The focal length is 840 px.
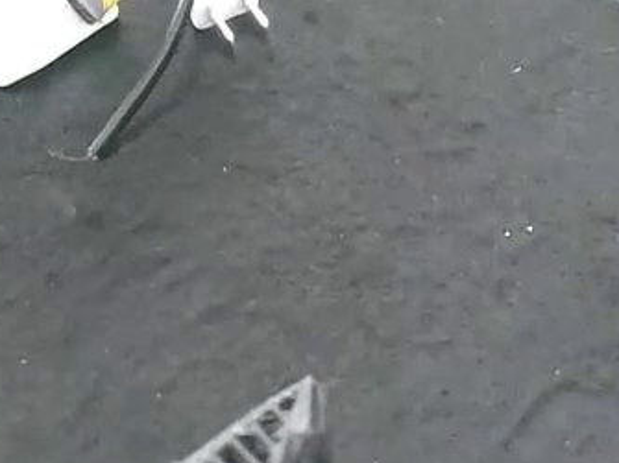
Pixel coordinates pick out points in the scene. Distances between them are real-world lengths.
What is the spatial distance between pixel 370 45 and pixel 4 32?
0.11 m

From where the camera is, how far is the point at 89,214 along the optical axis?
251 mm

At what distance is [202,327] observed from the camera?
0.747 ft

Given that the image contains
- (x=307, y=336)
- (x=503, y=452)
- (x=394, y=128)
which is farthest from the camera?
(x=394, y=128)

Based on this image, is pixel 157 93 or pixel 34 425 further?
pixel 157 93

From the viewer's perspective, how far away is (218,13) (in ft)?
0.95

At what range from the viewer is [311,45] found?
28.5 cm

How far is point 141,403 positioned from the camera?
21.7cm

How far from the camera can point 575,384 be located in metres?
0.21

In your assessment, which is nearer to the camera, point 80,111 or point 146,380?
point 146,380

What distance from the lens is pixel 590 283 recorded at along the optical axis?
226mm

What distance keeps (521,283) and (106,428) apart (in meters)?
0.12

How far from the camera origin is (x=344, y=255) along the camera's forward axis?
0.778ft

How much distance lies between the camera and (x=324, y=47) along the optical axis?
0.934 ft

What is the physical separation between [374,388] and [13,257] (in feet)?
0.35

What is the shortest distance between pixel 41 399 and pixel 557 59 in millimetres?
188

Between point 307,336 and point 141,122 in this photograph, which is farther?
point 141,122

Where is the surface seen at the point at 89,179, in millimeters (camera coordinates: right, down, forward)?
(-64, -15, 258)

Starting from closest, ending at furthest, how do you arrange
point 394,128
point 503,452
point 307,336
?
point 503,452 → point 307,336 → point 394,128

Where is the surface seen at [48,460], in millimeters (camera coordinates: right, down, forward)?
(-63, 56, 210)

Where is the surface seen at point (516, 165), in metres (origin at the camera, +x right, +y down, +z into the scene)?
(0.063, -0.020, 0.252)

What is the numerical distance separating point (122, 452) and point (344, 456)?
5.4 centimetres

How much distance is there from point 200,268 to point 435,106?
9.1cm
